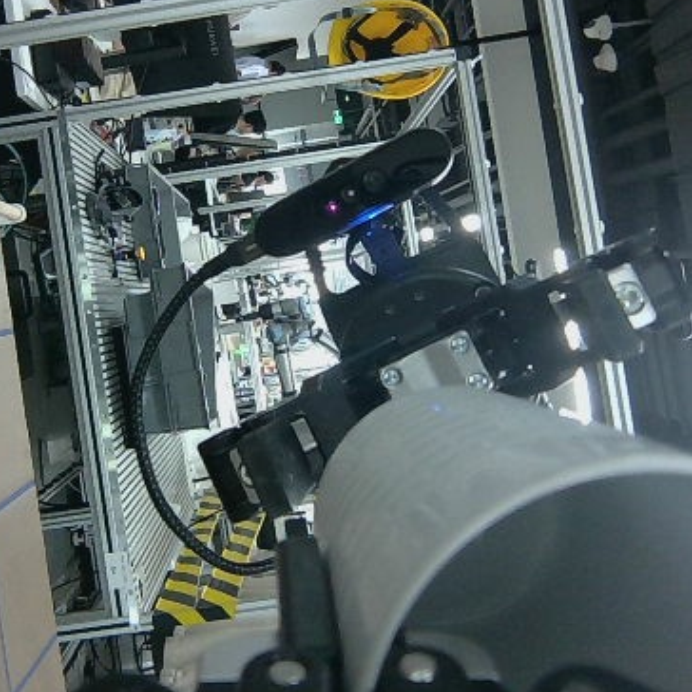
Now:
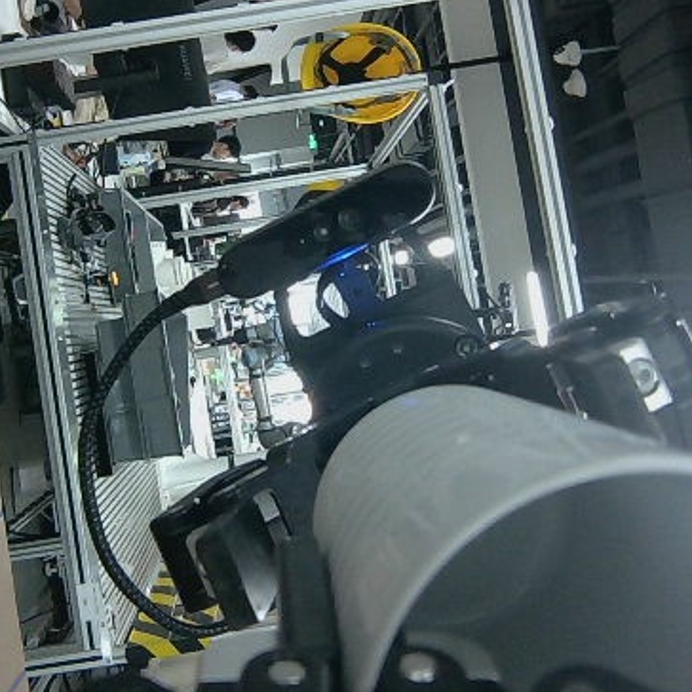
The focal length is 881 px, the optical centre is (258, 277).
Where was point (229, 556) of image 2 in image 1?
moved
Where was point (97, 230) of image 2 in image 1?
[125, 206]
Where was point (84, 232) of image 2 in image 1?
[112, 208]
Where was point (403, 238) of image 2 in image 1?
[434, 215]
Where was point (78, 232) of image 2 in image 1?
[106, 208]
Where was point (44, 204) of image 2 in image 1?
[73, 179]
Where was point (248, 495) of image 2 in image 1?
moved
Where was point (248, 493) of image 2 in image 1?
moved
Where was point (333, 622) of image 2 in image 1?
on the gripper
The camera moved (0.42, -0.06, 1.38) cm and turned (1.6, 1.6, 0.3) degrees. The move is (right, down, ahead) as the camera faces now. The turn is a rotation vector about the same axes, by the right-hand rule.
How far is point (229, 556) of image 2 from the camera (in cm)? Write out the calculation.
In image 1: it moved, so can't triangulate
Depth ~ 22.2 cm
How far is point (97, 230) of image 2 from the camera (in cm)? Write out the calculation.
In image 1: (125, 206)
Lens distortion: small
Without the rotation = (125, 206) rotated by (-1.6, -1.6, -0.3) degrees = (100, 231)
Parallax in x = 100 - 97 = 3 px, too small to triangulate
Depth ~ 220.1 cm
